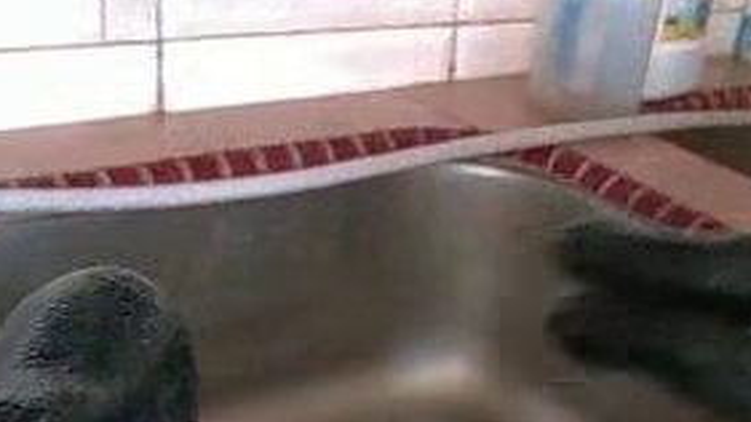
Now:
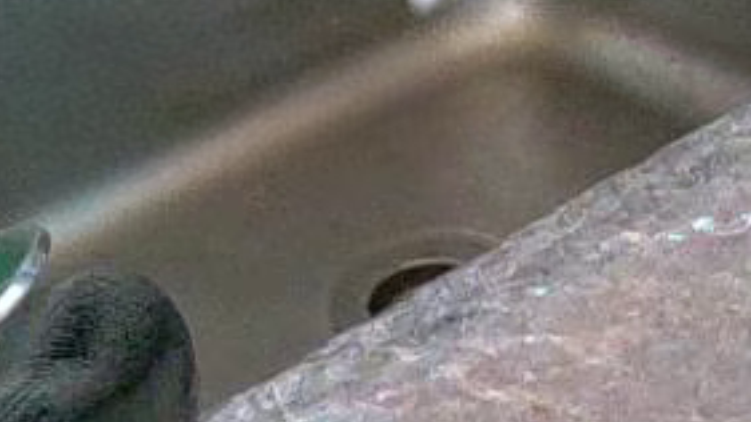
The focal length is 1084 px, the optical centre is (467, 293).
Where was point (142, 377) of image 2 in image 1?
on the gripper
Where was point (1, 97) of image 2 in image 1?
out of view
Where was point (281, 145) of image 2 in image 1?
out of view
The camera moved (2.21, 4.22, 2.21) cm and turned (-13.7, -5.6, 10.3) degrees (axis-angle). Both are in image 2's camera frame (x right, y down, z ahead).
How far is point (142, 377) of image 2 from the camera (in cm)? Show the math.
Same point in image 1: it moves with the camera, so can't triangulate
Estimated depth: about 8.7 cm
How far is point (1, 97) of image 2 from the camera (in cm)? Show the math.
Same point in image 1: out of view, so can't triangulate
Estimated depth: about 44.2 cm
